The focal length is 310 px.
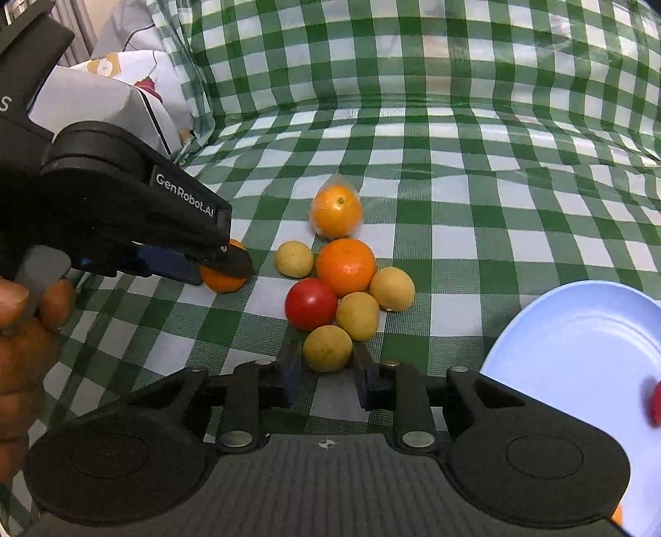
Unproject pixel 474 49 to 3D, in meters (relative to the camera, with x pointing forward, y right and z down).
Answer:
(0.280, 0.186, -0.291)

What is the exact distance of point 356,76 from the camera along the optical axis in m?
0.35

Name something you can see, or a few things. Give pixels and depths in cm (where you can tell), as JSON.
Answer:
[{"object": "plastic-wrapped orange", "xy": [336, 210], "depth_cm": 21.0}, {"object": "pale blue plate", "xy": [578, 351], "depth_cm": 13.4}, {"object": "small red fruit", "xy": [655, 403]}]

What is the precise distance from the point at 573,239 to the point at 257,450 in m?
0.25

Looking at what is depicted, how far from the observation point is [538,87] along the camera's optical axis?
0.28 m

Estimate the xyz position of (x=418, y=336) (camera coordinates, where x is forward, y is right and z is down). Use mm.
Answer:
(177, 54, 36)

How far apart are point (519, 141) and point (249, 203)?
0.30m

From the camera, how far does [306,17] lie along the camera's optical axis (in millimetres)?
297

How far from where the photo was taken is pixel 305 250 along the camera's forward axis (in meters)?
0.21

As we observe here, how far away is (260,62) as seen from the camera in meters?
0.35

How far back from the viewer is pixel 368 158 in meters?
0.29

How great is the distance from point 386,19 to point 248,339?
0.40 meters

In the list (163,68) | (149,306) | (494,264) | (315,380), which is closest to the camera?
(315,380)

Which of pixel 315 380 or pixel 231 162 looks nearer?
pixel 315 380

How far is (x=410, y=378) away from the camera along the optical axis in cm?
8.7

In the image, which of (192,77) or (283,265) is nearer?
(283,265)

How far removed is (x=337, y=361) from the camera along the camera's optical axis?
5.44 inches

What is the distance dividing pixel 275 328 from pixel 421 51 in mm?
373
